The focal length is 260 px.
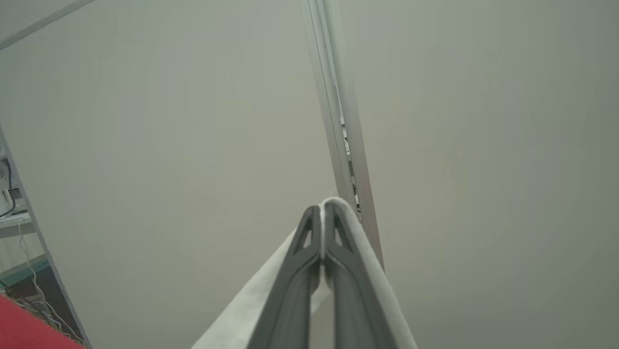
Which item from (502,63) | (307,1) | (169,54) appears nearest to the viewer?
(502,63)

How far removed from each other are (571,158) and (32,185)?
4.314ft

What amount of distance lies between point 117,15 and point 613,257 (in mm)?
1123

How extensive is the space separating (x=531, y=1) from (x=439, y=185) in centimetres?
33.1

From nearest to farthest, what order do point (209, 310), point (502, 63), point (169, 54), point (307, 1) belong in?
1. point (502, 63)
2. point (307, 1)
3. point (169, 54)
4. point (209, 310)

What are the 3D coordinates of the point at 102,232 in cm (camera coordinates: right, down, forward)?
(-58.0, 16.2, 73.6)

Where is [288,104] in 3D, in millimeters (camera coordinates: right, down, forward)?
(-43, -140, 542)

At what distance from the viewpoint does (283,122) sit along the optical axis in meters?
0.552

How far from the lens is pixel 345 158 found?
539 millimetres

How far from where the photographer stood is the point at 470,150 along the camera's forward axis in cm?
47.8

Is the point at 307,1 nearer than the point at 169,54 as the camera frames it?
Yes

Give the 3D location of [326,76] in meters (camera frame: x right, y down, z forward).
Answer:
(0.032, -0.187, 0.512)

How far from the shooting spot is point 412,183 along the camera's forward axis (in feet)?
1.711

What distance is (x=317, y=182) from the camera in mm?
560

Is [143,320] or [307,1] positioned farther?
[143,320]

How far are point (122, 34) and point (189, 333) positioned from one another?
784mm

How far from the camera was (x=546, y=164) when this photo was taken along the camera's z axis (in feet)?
1.472

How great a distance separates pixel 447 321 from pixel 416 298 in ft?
0.281

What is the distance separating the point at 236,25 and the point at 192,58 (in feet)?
0.387

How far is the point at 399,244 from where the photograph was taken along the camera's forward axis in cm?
55.5

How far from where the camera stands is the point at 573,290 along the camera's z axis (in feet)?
1.552

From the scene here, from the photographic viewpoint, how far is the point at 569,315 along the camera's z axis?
0.481m
